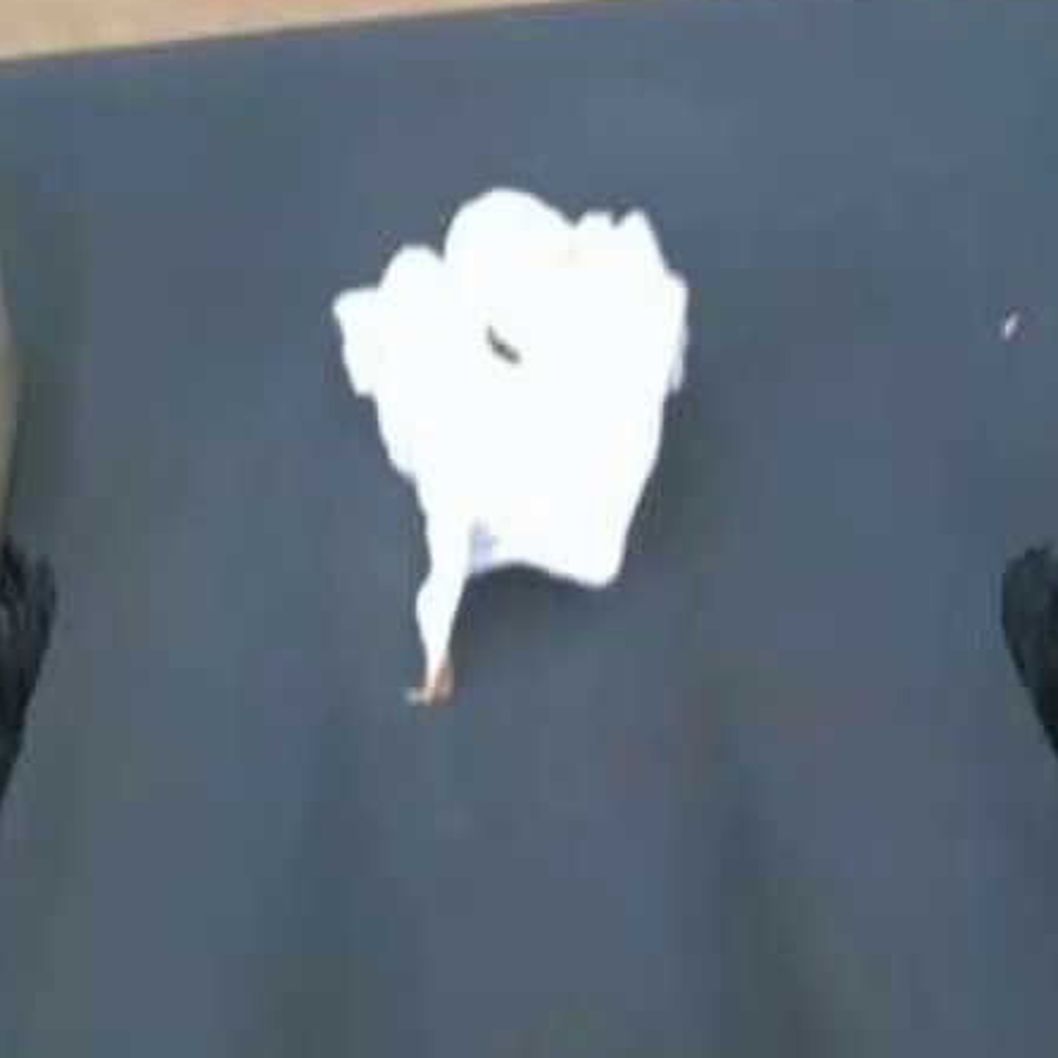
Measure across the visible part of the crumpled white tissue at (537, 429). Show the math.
Physical size ≈ 4.7 cm
Opposite edges: (388, 461), (670, 402)
Size in pixels = √((670 − 388)² + (461 − 402)²) = 288 px
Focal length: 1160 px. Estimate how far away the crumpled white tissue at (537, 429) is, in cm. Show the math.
Depth = focal length × physical size / size in pixels = 1160 × 4.7 / 288 = 18.9 cm
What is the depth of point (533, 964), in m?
0.16
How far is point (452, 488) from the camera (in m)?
0.18
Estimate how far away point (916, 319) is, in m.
0.22
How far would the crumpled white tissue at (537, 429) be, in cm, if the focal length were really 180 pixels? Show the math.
Depth = focal length × physical size / size in pixels = 180 × 4.7 / 288 = 2.9 cm
